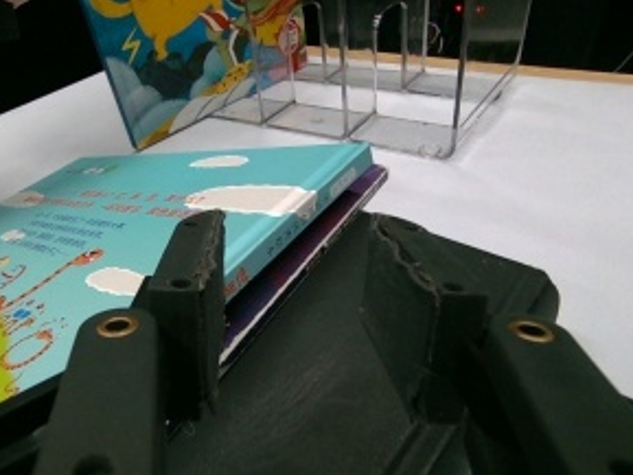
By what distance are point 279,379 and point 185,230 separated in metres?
0.080

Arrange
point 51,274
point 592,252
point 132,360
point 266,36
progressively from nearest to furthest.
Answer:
point 132,360
point 51,274
point 592,252
point 266,36

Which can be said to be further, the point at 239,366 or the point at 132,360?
the point at 239,366

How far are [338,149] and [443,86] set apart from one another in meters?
0.249

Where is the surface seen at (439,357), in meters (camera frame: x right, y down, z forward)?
(0.019, 0.019, 0.078)

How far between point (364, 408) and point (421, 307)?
79 millimetres

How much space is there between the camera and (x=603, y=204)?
0.919 ft

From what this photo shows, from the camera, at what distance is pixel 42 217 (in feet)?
0.854

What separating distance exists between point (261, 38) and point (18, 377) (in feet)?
1.119

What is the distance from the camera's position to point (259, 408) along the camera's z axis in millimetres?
148

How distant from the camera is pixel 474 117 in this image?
1.114ft

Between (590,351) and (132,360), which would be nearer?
(132,360)

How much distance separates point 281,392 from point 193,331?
8.7 centimetres

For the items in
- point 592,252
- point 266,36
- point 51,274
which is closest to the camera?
point 51,274

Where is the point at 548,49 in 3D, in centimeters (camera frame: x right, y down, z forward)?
(69.3, -57.0, 152.8)

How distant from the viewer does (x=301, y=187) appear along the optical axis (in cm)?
19.3

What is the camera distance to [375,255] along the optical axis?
98 millimetres

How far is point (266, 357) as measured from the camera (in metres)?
0.164

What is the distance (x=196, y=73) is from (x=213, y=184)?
8.69 inches

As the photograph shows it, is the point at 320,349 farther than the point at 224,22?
No

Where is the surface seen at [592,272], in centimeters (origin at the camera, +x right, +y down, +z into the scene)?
(12.8, 1.6, 23.9)

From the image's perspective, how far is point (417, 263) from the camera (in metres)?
0.084

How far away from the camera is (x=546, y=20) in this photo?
1489mm
